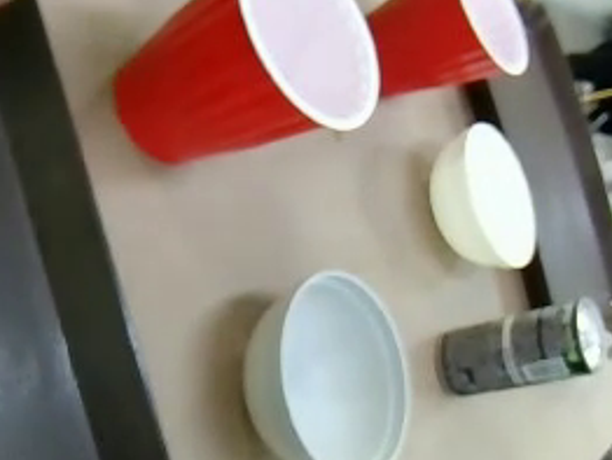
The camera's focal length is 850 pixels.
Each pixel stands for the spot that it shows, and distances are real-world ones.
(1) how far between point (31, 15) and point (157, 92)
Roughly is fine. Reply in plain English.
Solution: About 0.07m apart.
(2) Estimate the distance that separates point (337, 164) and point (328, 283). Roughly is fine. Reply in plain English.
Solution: 0.14m or so.
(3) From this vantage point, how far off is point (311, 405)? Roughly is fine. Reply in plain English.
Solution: Around 0.49m.
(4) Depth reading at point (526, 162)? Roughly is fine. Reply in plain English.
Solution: I'd say 0.82m.
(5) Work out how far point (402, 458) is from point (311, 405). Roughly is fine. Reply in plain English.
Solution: Best guess: 0.11m.
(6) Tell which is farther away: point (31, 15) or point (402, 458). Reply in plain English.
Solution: I think point (402, 458).
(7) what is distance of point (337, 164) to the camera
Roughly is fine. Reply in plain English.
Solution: 0.60m.
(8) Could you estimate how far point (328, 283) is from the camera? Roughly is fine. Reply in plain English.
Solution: It's 0.48m away.
